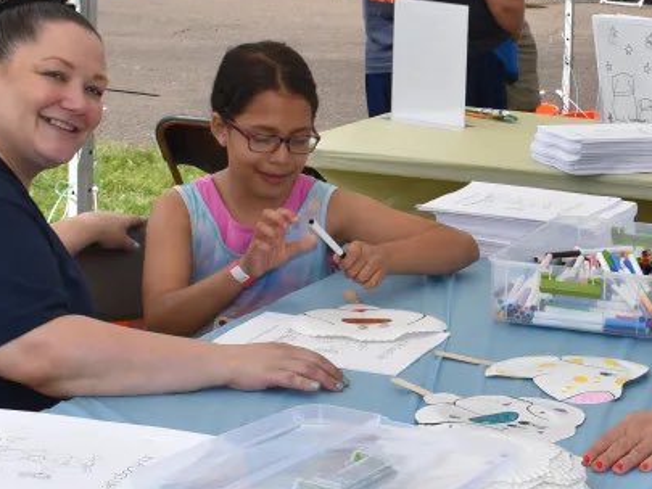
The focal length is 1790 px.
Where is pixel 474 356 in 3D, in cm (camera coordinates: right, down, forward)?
(21, 16, 257)

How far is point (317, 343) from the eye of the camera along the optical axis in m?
2.60

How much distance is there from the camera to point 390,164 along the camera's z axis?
397 cm

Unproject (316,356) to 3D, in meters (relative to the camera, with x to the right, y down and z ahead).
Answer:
(-0.01, 0.15, 2.42)

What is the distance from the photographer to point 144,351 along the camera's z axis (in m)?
2.33

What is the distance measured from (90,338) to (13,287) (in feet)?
0.39

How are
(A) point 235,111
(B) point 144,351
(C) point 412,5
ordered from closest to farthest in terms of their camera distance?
(B) point 144,351
(A) point 235,111
(C) point 412,5

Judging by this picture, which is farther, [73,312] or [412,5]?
[412,5]

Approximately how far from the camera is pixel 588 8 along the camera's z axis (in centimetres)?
1301

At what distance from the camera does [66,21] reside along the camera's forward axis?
98.5 inches

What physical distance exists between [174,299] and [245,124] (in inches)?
12.5

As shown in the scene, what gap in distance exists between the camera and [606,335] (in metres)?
2.68

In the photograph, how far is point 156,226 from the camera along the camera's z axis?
3.09 metres

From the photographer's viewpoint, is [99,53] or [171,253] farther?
[171,253]

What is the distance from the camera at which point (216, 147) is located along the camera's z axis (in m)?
4.12

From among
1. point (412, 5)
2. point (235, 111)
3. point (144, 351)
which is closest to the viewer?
point (144, 351)

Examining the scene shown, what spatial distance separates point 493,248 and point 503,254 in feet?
1.37

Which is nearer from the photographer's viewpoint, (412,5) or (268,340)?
(268,340)

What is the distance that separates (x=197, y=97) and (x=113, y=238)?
222 inches

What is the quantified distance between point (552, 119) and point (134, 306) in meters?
1.50

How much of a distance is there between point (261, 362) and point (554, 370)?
407mm

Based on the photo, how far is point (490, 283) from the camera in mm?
2963

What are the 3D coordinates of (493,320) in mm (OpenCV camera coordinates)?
(260, 119, 2773)
